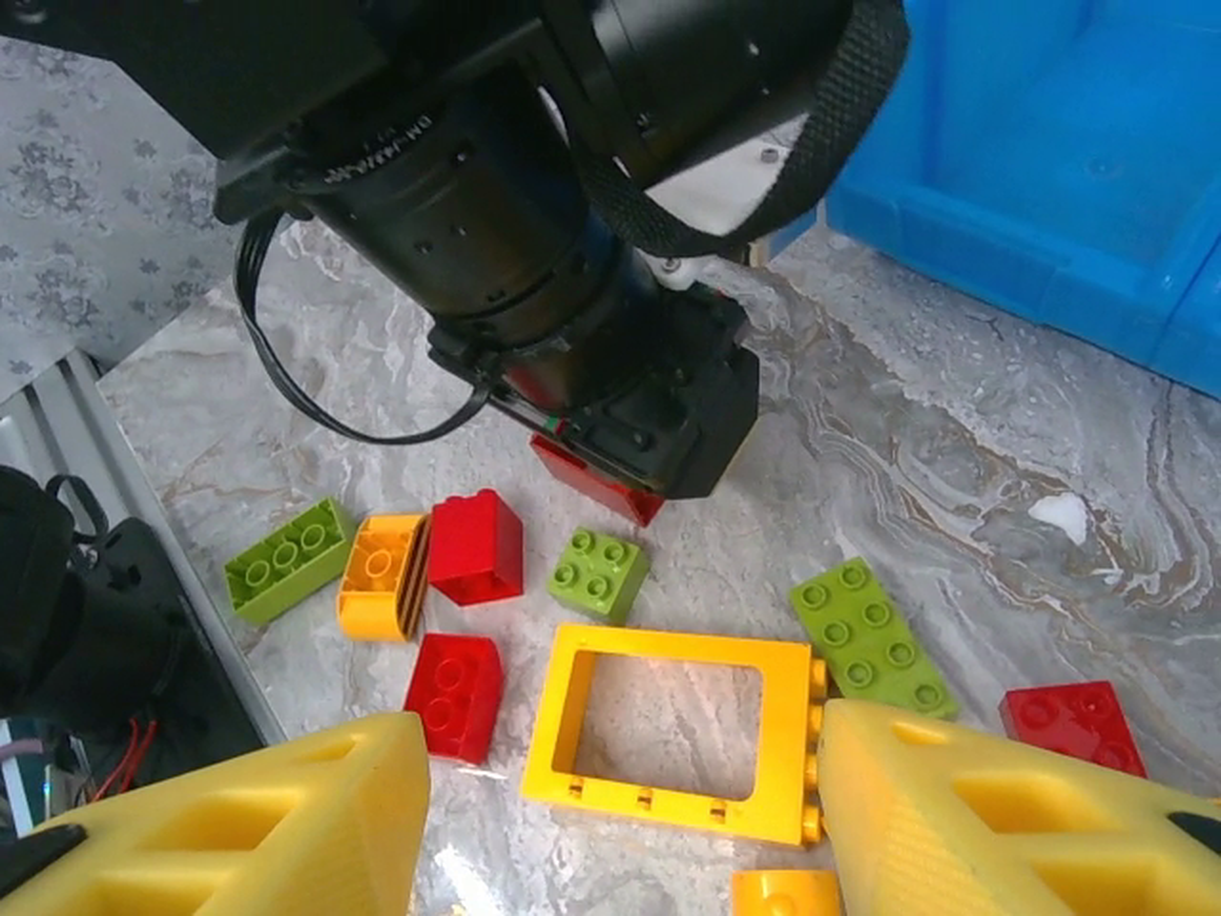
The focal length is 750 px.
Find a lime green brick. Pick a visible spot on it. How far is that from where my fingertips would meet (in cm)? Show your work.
Where the fingertips would meet: pixel (621, 741), depth ≈ 9.3 cm
Lime green brick: pixel (853, 624), depth ≈ 26.9 cm
Ahead = object depth - fingertip depth = 26.9 - 9.3 = 17.6 cm
Right of the fingertips ≈ 8.6 cm
Down from the fingertips ≈ 2.5 cm
Distance = √(ahead² + right² + down²) = √(17.6² + 8.6² + 2.5²) = 19.7 cm
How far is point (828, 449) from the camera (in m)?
0.33
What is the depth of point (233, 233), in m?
0.59
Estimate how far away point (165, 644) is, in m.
0.36
